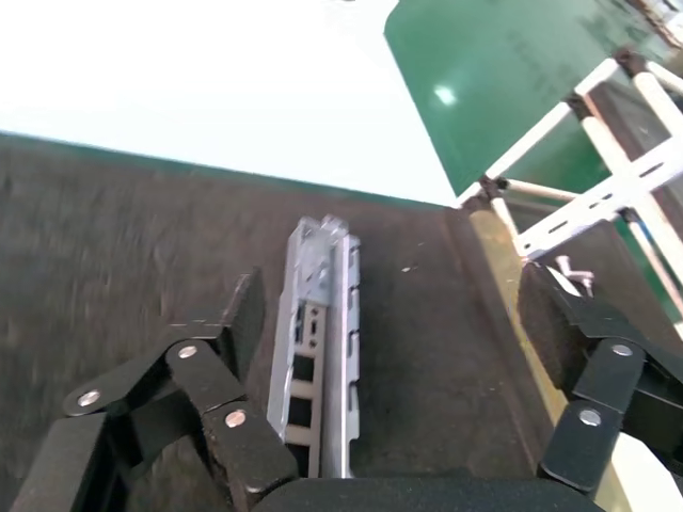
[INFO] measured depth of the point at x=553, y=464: 0.075 meters
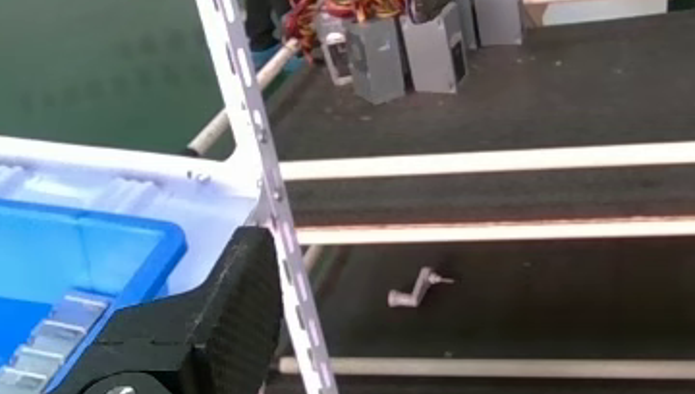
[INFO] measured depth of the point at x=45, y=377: 0.509 meters
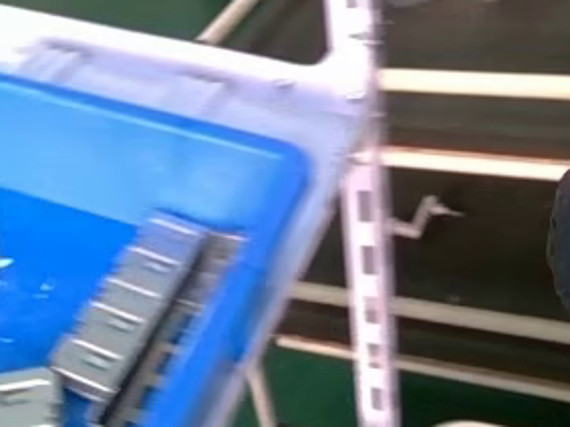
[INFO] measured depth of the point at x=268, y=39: 1.330 meters
